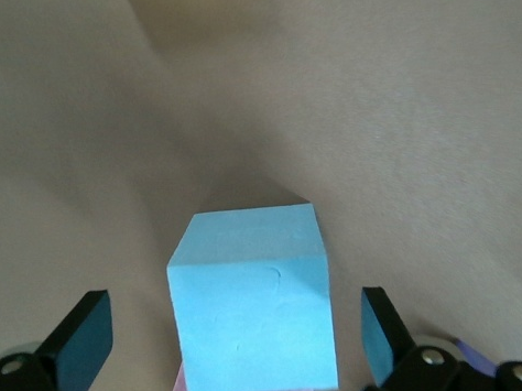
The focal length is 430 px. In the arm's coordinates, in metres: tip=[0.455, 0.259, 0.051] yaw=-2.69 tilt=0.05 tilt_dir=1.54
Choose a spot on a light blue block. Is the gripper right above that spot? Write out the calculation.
Light blue block: pixel (248, 269)
Spot straight below the gripper: (236, 296)
Error right in the picture ≈ 0.005 m
Error up in the picture ≈ 0.012 m
Picture right, in the arm's axes = (cos(yaw), sin(yaw)) = (cos(-2.69), sin(-2.69)) = (-0.900, -0.436)
Picture up, in the arm's axes = (-sin(yaw), cos(yaw)) = (0.436, -0.900)
Move = error right × picture right + error up × picture up = 0.005 × (-0.900, -0.436) + 0.012 × (0.436, -0.900) = (0.001, -0.013) m
New position = tip + move = (0.455, 0.259) + (0.001, -0.013) = (0.456, 0.246) m
Distance to move = √(0.001² + (-0.013)²) = 0.013 m
Lined up (within 0.02 m)? 0.013 < 0.02, so yes
